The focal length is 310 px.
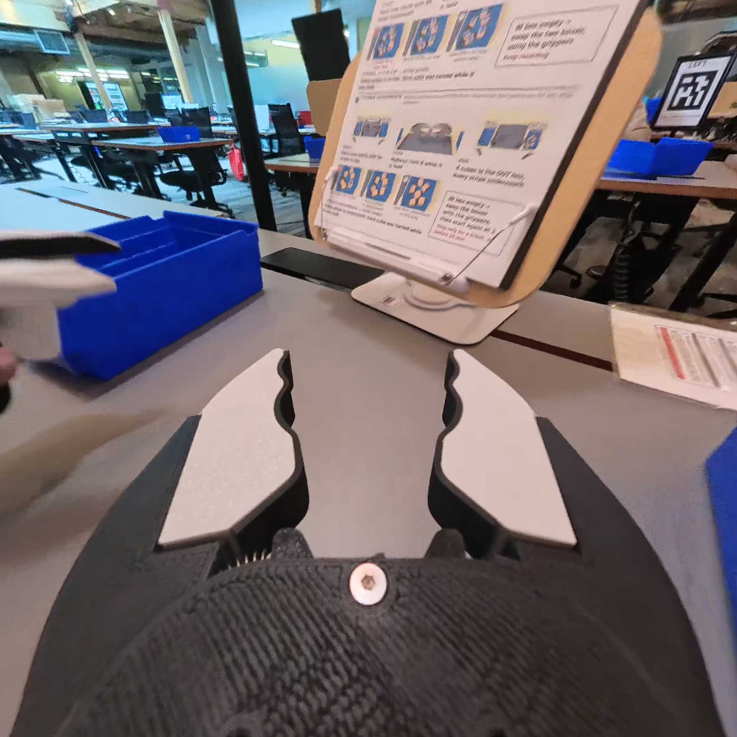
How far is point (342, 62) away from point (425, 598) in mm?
2085

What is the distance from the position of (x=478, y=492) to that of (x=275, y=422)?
2.19 inches

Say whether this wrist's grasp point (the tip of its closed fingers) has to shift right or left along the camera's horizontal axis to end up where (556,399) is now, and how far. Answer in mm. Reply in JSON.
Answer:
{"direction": "right", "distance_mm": 193}

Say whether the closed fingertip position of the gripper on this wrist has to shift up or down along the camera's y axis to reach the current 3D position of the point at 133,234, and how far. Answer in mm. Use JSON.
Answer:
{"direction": "up", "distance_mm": 210}

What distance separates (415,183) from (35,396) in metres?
0.47

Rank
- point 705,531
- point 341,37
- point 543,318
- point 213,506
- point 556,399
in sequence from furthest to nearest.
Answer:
point 341,37 → point 543,318 → point 556,399 → point 705,531 → point 213,506

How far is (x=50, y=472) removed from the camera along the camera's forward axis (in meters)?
0.26

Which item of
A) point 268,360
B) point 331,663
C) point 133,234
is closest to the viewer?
point 331,663

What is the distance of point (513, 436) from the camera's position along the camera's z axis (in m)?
0.08

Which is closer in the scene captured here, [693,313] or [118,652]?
[118,652]

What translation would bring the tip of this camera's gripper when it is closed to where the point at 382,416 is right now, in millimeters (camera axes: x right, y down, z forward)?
(13, 54, 158)

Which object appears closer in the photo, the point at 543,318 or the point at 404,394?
the point at 404,394

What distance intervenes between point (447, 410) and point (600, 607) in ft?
0.20

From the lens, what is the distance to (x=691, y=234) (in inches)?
110.17

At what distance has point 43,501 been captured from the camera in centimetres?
23.9

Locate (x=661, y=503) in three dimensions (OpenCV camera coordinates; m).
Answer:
(0.220, 0.101, 0.232)

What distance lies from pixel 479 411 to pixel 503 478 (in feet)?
0.08

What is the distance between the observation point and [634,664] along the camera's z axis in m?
0.04

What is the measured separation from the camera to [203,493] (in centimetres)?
6.8

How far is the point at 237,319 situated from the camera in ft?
1.47

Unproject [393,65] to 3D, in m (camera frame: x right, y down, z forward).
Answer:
(0.028, -0.341, 0.349)

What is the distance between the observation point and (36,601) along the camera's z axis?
7.44 inches

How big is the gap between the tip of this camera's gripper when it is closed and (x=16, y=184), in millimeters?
1947

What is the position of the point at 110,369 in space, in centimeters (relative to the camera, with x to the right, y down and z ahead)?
(-28.7, 0.1, 34.4)

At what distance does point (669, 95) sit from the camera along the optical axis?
1680mm

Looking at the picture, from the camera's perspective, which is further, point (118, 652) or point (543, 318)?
point (543, 318)

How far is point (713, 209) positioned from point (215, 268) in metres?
4.82
